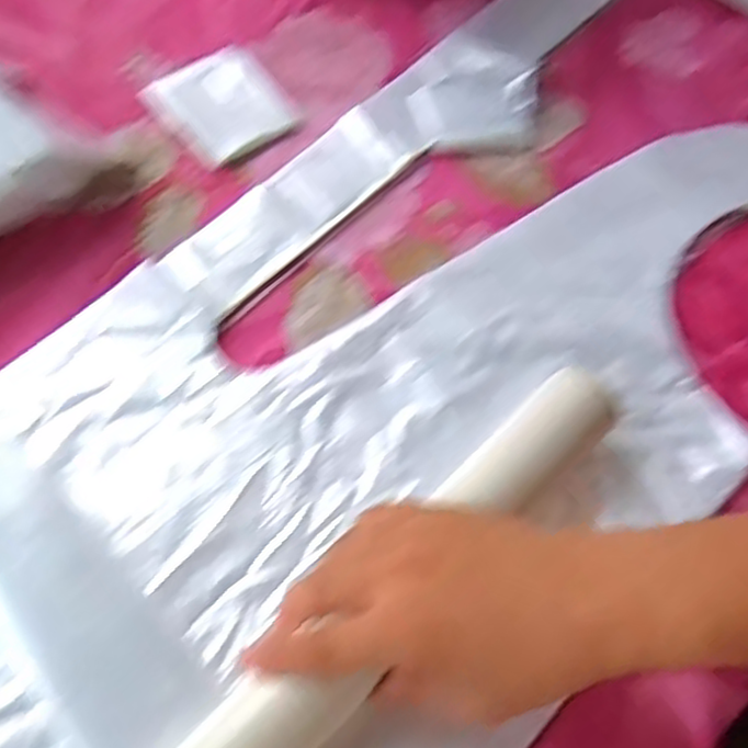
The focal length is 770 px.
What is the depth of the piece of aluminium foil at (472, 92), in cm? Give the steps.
Edge pixels: (406, 99), (538, 99)
Actual size ≈ 8.7 cm
Size in the image = 538 - 406 = 132 px
Depth = focal length * actual size / size in the image = 770 * 8.7 / 132 = 50.7 cm
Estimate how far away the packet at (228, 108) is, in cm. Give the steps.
Edge pixels: (170, 133), (271, 76)
Actual size ≈ 7.5 cm
Size in the image = sqrt((271 - 170)^2 + (133 - 76)^2) = 116 px
Depth = focal length * actual size / size in the image = 770 * 7.5 / 116 = 49.8 cm
